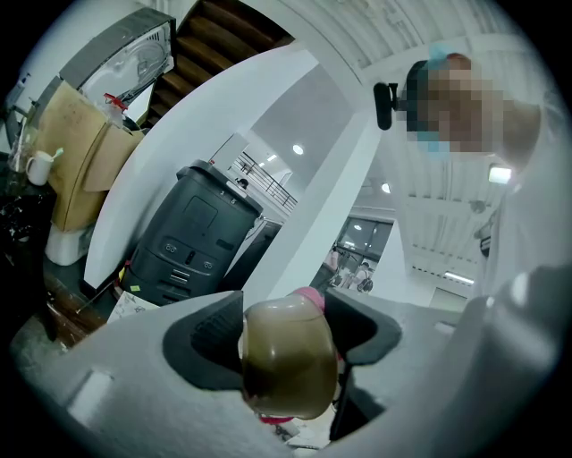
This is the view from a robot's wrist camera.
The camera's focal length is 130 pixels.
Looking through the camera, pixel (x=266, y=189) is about 576.0 centimeters away.
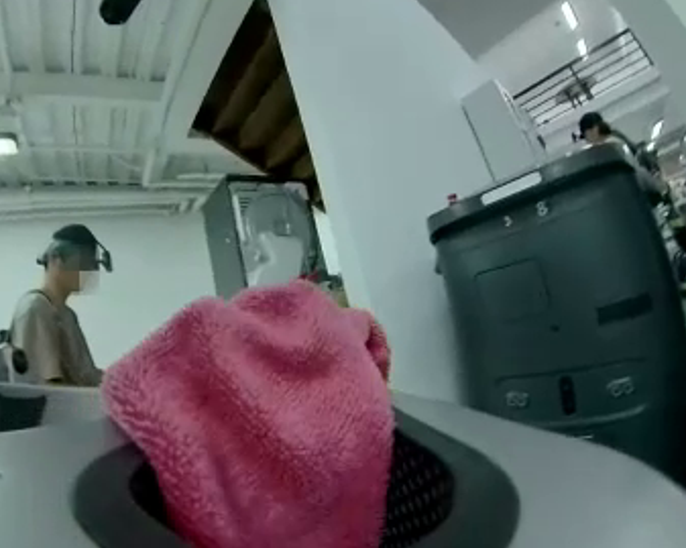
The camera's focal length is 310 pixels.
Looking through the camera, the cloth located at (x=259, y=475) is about 6.9 centimeters away.
